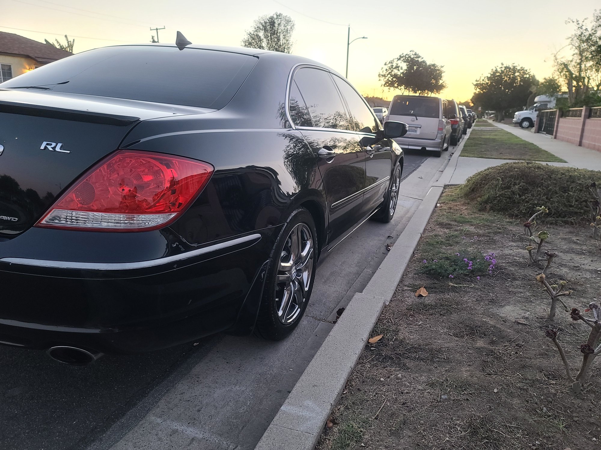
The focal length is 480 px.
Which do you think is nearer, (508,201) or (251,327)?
(251,327)

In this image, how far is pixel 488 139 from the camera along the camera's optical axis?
22.7 metres

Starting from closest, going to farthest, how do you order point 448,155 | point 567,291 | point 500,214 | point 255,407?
point 255,407 → point 567,291 → point 500,214 → point 448,155

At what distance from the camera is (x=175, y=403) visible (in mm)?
2295

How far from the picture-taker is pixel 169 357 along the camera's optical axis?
2.70 meters

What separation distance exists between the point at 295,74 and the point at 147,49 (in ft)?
3.24

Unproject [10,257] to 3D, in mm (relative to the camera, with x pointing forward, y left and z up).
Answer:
(1747, 1066, -119)

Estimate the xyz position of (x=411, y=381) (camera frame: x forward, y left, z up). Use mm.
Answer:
(2383, -558, -785)

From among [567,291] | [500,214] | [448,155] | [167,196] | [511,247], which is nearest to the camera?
[167,196]

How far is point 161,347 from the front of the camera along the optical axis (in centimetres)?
203

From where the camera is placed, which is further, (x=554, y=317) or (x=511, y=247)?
(x=511, y=247)

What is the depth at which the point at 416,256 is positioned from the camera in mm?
4344

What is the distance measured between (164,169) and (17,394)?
1394mm

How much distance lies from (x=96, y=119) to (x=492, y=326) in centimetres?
249

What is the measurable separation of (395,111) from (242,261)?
13261 millimetres

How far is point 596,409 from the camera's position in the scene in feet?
7.07

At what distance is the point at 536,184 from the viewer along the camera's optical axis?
19.6ft

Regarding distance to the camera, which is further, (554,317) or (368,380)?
(554,317)

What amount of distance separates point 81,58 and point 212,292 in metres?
1.94

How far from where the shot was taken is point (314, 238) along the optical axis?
3107mm

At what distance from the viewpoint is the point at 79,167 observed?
69.8 inches

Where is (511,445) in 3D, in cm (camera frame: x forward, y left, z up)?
(195, -86, -90)

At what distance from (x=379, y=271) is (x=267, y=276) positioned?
1629 millimetres
